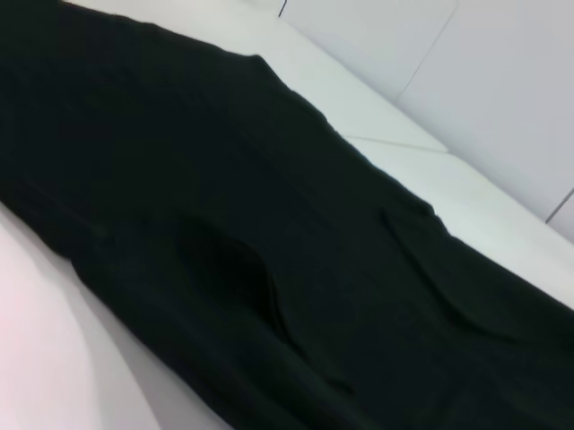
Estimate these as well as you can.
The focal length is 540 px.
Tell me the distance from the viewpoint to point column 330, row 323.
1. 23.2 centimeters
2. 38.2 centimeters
2.
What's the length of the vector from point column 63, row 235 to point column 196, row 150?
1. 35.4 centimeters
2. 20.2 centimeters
2.
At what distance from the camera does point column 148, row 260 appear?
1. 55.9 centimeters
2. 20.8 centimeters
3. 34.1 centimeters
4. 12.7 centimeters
3.
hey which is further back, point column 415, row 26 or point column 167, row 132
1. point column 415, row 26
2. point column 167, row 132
1.
